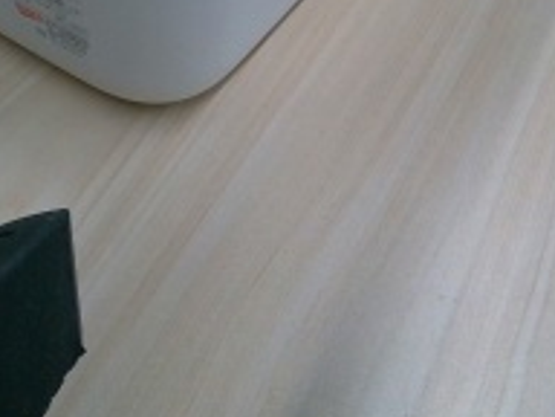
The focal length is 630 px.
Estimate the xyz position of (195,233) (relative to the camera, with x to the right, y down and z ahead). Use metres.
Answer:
(-0.026, 0.008, 0.199)

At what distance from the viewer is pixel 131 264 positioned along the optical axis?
19.1cm

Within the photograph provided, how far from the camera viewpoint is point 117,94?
0.665 feet

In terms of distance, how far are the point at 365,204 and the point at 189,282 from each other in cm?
6.5

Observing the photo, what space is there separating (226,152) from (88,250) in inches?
2.21

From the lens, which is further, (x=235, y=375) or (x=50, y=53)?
(x=50, y=53)

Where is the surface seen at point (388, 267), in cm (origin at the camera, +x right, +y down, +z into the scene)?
(3.6, 1.9, 20.2)

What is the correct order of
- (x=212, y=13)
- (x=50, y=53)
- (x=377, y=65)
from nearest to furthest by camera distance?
(x=212, y=13) → (x=50, y=53) → (x=377, y=65)

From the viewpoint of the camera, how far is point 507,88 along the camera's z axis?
0.24m

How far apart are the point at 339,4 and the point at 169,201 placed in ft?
0.37

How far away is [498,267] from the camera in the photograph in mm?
208

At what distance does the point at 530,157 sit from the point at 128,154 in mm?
145

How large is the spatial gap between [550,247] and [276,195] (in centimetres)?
9.6

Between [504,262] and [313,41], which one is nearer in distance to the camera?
[504,262]

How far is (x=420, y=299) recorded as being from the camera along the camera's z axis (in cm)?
19.8

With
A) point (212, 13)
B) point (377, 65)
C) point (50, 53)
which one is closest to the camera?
point (212, 13)

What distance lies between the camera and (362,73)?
23.9 centimetres

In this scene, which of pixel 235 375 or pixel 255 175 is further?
pixel 255 175

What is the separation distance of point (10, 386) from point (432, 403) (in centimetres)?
13.7

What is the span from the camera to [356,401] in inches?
7.12

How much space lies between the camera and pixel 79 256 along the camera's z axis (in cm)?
19.0

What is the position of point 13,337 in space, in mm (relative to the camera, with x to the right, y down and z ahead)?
(-33, 16, 78)

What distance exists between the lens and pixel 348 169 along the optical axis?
217mm
